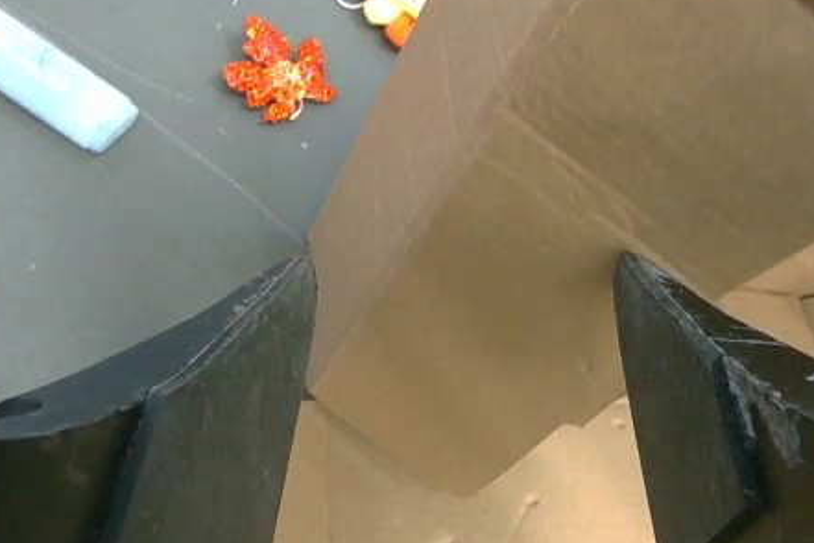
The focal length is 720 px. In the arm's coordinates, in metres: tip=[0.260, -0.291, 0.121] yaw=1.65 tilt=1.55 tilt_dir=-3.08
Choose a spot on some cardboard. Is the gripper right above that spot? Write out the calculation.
Cardboard: at (652, 67)
Spot straight below the gripper: (337, 412)
Error right in the picture ≈ 0.011 m
Error up in the picture ≈ 0.015 m
Picture right, in the arm's axes = (cos(yaw), sin(yaw)) = (cos(1.65), sin(1.65)) = (-0.079, 0.997)
Picture up, in the arm's axes = (-sin(yaw), cos(yaw)) = (-0.997, -0.079)
Move = error right * picture right + error up * picture up = 0.011 * (-0.079, 0.997) + 0.015 * (-0.997, -0.079) = (-0.016, 0.010) m
New position = tip + move = (0.260, -0.291) + (-0.016, 0.010) = (0.244, -0.281) m
Distance to move = sqrt((-0.016)^2 + 0.010^2) = 0.019 m
Lined up (within 0.02 m)? 0.019 < 0.02, so yes
